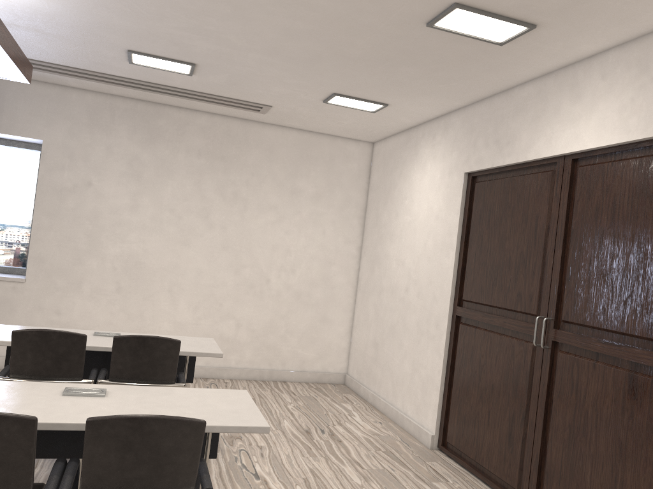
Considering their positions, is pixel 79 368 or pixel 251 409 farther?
pixel 79 368

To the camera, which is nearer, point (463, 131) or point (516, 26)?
point (516, 26)

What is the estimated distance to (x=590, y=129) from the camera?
344 cm

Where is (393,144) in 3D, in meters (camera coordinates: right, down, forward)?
(0.75, -1.11, 6.27)

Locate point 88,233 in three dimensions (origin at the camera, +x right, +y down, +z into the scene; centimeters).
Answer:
(-248, -12, 590)

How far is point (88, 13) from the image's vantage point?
12.3 ft

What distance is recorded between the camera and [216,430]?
7.46 feet

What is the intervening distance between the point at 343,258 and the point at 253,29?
3503mm

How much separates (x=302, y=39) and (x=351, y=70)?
0.64 meters

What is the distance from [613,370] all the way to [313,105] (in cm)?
352

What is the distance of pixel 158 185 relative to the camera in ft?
20.0

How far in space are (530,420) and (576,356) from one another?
1.92ft

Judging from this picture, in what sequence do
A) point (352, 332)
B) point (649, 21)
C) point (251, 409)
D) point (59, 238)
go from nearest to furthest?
point (251, 409) < point (649, 21) < point (59, 238) < point (352, 332)

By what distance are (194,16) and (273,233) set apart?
3.19 metres

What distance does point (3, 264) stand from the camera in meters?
6.05

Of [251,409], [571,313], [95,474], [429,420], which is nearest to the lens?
[95,474]

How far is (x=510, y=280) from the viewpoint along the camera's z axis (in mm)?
4086

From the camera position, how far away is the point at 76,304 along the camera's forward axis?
588 cm

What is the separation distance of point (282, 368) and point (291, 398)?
77 centimetres

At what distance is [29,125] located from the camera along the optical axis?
5714 millimetres

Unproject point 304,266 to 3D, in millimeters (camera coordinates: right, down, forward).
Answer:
(-257, 255, 6615)

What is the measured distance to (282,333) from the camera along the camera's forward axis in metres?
6.55

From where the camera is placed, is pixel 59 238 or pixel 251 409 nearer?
pixel 251 409
